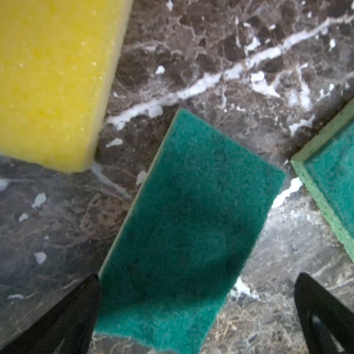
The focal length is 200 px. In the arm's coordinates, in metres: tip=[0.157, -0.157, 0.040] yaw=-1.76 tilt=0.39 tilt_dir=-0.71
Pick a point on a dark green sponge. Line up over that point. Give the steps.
Dark green sponge: pixel (188, 229)
Where the gripper would land: (189, 269)
Offset right in the picture ≈ -0.001 m
Offset up in the picture ≈ 0.021 m
Picture right, in the arm's axes = (cos(yaw), sin(yaw)) = (cos(-1.76), sin(-1.76)) = (-0.188, -0.982)
Picture up, in the arm's axes = (-sin(yaw), cos(yaw)) = (0.982, -0.188)
Move = offset right * picture right + offset up * picture up = -0.001 * (-0.188, -0.982) + 0.021 * (0.982, -0.188) = (0.021, -0.003) m
Target = tip + move = (0.157, -0.157) + (0.021, -0.003) = (0.178, -0.160) m
Distance to move = sqrt(0.021^2 + (-0.003)^2) = 0.021 m
Lined up before the move (within 0.02 m)? 0.021 >= 0.02, so no
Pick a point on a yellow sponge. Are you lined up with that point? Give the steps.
Yellow sponge: pixel (10, 77)
Where the gripper would land: (189, 269)
Offset right in the picture ≈ -0.073 m
Offset up in the picture ≈ 0.088 m
Picture right, in the arm's axes = (cos(yaw), sin(yaw)) = (cos(-1.76), sin(-1.76)) = (-0.188, -0.982)
Picture up, in the arm's axes = (-sin(yaw), cos(yaw)) = (0.982, -0.188)
Move = offset right * picture right + offset up * picture up = -0.073 * (-0.188, -0.982) + 0.088 * (0.982, -0.188) = (0.100, 0.055) m
Target = tip + move = (0.157, -0.157) + (0.100, 0.055) = (0.257, -0.102) m
Distance to move = sqrt(0.100^2 + 0.055^2) = 0.114 m
Lined up (within 0.02 m)? 0.114 >= 0.02, so no
